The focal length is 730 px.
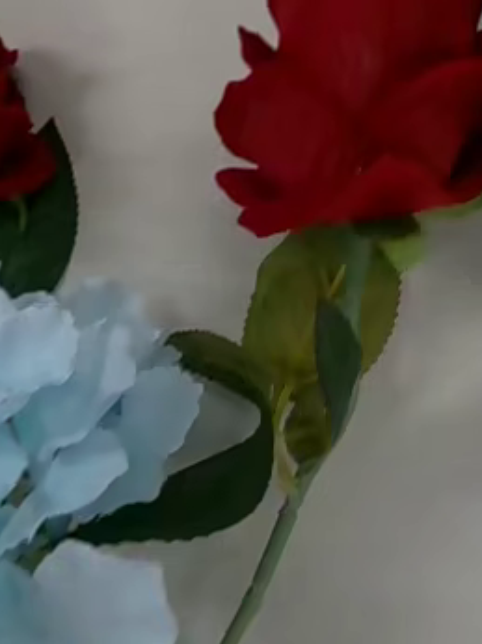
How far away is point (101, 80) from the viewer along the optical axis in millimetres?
266

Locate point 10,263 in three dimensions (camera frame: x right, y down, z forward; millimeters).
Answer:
(-88, -23, 279)

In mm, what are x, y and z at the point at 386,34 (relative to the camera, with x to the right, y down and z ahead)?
(32, -64, 157)

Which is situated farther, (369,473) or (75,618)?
(369,473)

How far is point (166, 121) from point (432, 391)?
130mm

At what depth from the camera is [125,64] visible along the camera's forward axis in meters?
0.26

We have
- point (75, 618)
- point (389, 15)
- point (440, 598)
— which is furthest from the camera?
point (440, 598)

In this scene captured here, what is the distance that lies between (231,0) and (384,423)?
5.90 inches

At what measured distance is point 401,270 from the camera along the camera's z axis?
21.9cm

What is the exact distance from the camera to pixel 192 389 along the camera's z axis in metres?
0.22

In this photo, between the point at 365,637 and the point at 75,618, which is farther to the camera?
the point at 365,637

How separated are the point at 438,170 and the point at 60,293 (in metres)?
0.17

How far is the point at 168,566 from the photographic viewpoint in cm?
27.6

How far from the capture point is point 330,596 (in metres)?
0.25

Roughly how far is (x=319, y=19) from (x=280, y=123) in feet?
0.08

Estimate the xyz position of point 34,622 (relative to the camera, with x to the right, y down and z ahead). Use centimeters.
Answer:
(-5.0, 7.3, 18.5)

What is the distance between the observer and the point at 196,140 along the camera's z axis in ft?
0.83

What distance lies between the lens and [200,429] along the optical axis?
0.26 m

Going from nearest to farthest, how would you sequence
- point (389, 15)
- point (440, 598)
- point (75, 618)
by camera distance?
point (389, 15) < point (75, 618) < point (440, 598)

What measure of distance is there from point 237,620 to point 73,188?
165 mm

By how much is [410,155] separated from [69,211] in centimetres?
15.2

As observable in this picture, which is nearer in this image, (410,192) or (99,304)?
(410,192)

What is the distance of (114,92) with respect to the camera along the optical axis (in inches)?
10.41
